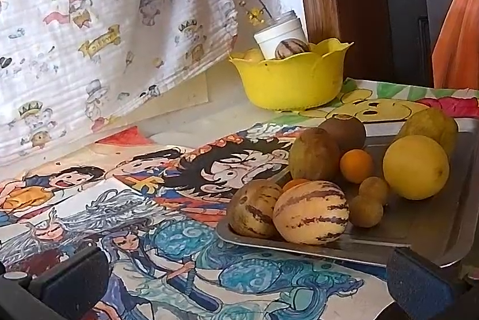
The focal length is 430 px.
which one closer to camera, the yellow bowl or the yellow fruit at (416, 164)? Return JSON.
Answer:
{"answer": "yellow fruit"}
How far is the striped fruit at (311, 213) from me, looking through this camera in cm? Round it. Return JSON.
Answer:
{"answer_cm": 29}
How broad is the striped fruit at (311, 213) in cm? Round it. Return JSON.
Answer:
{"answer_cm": 5}
